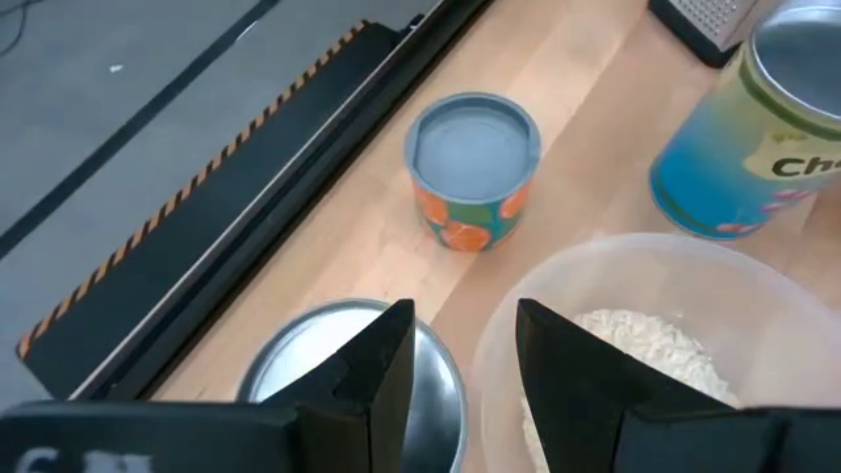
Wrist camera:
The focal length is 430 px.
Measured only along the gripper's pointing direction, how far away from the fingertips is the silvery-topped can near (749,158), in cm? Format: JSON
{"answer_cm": 8.8}

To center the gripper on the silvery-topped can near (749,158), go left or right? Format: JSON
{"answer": "right"}

